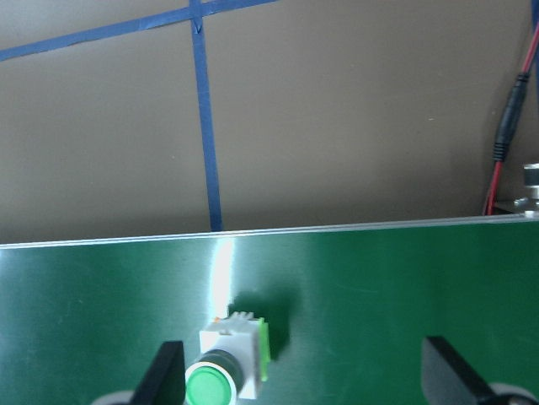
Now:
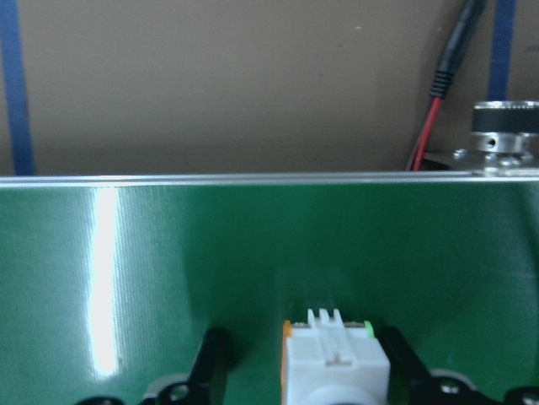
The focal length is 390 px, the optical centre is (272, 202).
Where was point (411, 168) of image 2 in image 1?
[485, 213]
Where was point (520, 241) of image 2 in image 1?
out of view
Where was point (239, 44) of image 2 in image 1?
[349, 139]
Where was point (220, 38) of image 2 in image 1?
[336, 137]
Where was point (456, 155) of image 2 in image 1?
[515, 203]
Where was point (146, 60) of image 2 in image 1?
[289, 155]
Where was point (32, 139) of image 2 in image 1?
[221, 209]
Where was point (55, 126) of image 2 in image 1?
[234, 200]
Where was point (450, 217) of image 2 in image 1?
[501, 245]
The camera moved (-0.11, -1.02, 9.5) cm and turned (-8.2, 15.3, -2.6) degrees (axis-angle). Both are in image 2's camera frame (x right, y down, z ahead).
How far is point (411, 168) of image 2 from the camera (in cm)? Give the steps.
Match in image 1: (485, 213)
Lens distortion: small
Corrected for the turn = (485, 213) rotated by (8.2, -15.3, 2.6) degrees = (366, 165)
Shift in x = 366 − 411 = -45 px
Pixels from centre = 366 − 272 = 94 px
Depth = (focal length × move right − pixels from centre × move ahead) ÷ shift = (390 × (-0.11) − 94 × 9.5) ÷ (-45) = (-42.9 − 893) ÷ (-45) = -935.9 ÷ (-45) = 20.8 cm
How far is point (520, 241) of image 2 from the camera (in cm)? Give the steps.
Match in image 1: out of view, so can't triangulate
Depth ≈ 14.5 cm
